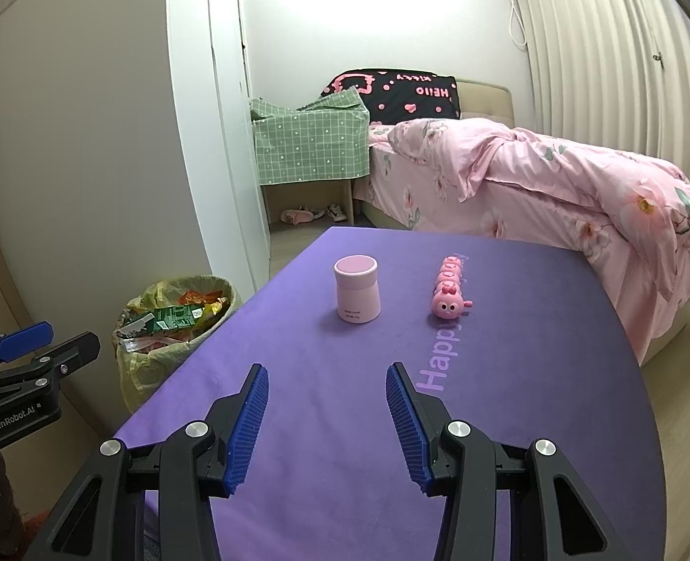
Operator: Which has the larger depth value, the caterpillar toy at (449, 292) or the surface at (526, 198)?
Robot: The surface at (526, 198).
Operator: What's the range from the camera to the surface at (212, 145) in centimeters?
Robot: 59.4 cm.
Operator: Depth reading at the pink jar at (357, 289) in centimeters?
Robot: 34.1 cm.
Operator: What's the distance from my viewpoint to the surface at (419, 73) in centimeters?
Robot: 191.8 cm.
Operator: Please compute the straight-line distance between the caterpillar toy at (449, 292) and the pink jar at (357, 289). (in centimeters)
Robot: 10.7 cm.
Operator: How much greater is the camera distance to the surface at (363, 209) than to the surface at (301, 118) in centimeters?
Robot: 45.0 cm.
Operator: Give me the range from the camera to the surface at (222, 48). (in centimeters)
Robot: 72.6 cm.
